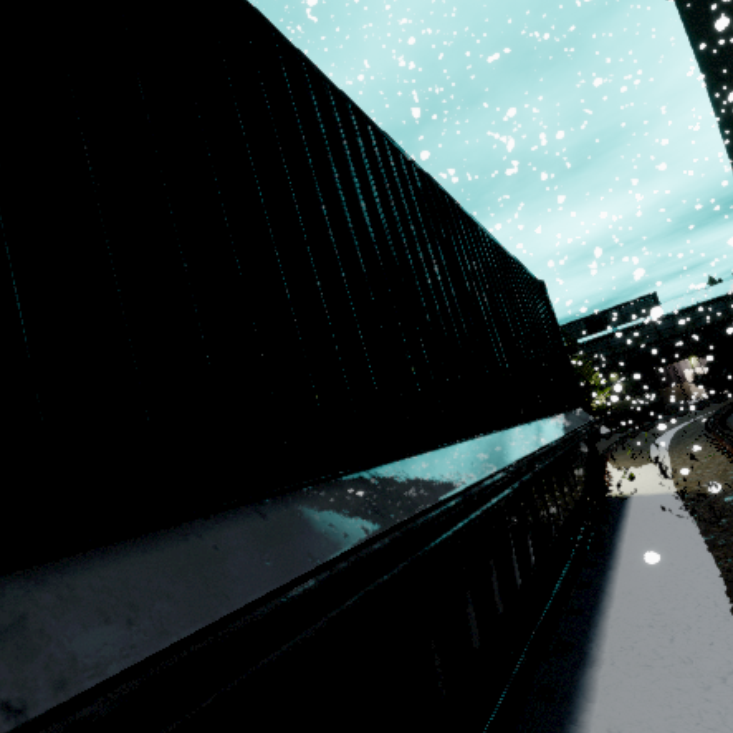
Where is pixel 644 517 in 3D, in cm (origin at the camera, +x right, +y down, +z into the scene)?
(387, 214, 769)

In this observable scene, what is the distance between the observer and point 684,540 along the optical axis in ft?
20.6

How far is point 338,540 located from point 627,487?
10.4 m

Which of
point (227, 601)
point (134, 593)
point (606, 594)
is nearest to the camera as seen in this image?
point (134, 593)

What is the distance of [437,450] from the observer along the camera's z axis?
9.42 ft

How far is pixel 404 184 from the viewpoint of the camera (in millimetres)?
4277

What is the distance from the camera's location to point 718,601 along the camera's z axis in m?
4.39

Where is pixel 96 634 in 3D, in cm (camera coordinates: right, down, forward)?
(-48, 48, 87)

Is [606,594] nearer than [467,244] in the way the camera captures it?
Yes

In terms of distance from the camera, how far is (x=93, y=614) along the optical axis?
90 cm

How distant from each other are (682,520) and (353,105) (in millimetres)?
6692

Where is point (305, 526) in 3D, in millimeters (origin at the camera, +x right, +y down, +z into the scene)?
(-187, 480, 1538)

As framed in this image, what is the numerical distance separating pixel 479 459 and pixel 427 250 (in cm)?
176

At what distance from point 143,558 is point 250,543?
1.02 feet

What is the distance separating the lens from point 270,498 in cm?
156

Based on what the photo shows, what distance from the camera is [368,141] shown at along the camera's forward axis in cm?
381

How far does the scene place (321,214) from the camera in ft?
8.85

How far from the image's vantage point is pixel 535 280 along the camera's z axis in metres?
9.59

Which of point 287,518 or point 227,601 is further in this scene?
point 287,518

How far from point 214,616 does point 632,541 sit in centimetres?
659

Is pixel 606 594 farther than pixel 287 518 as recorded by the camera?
Yes

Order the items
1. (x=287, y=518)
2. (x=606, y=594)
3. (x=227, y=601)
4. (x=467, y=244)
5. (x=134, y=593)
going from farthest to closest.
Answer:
(x=467, y=244), (x=606, y=594), (x=287, y=518), (x=227, y=601), (x=134, y=593)

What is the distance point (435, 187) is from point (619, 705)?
4.23 meters
